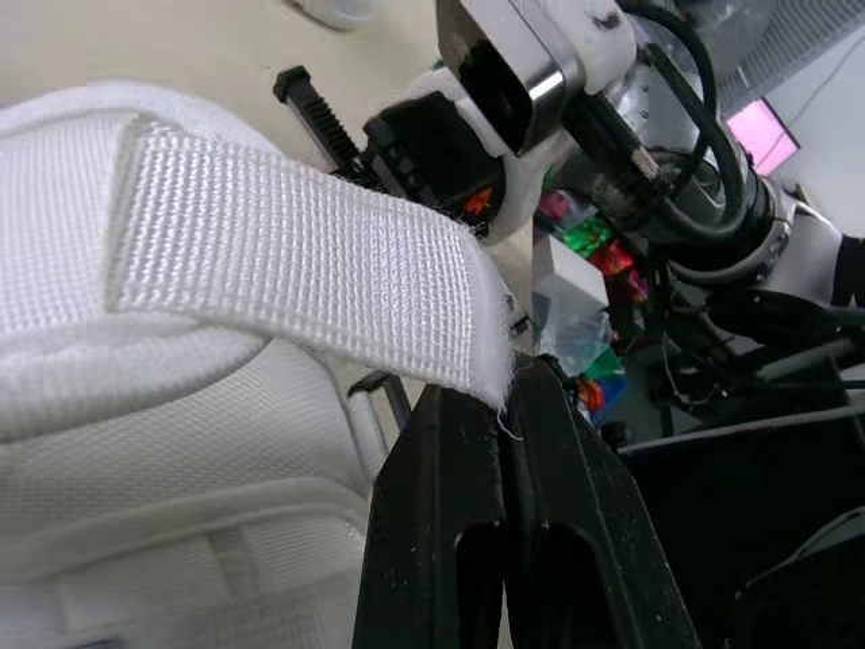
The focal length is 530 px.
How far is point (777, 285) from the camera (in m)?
0.270
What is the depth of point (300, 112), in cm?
19.4
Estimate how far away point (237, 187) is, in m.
0.067
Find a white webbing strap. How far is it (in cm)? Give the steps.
Position in the image: (233, 235)
Edges: (114, 210), (504, 309)
Size in pixels = √((504 − 114)² + (309 − 210)²) = 402 px
Physical size ≈ 5.2 cm
Depth = focal length × physical size / size in pixels = 530 × 5.2 / 402 = 6.9 cm
